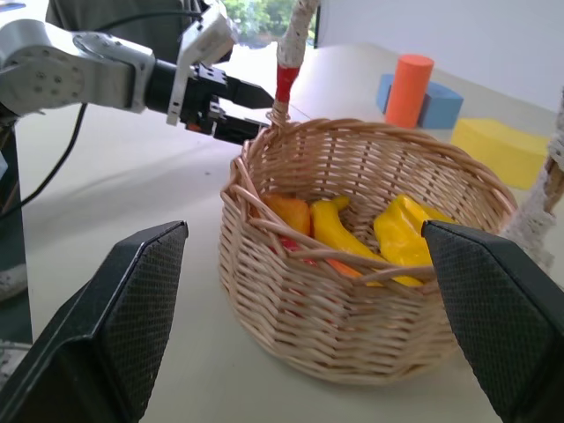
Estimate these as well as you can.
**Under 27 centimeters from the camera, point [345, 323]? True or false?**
True

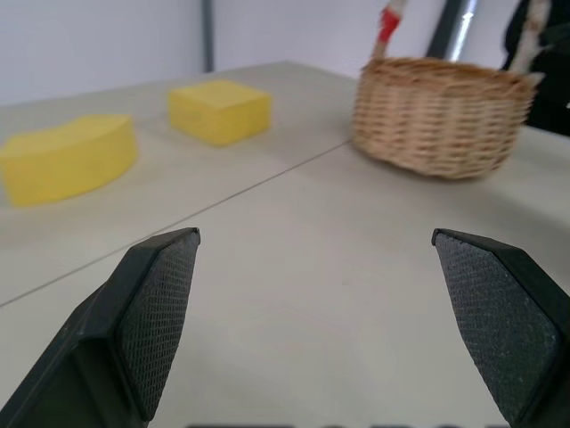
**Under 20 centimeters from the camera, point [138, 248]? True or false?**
True

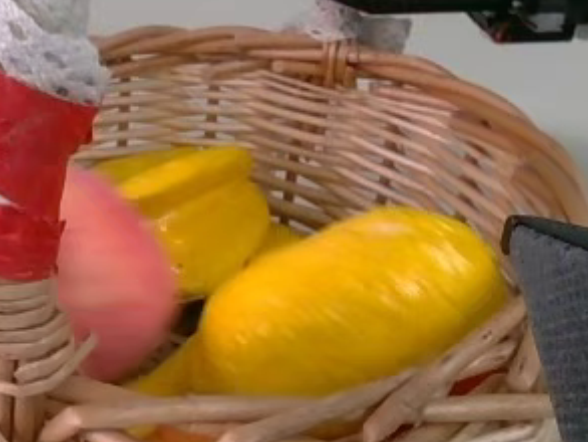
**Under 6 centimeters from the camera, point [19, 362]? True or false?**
False

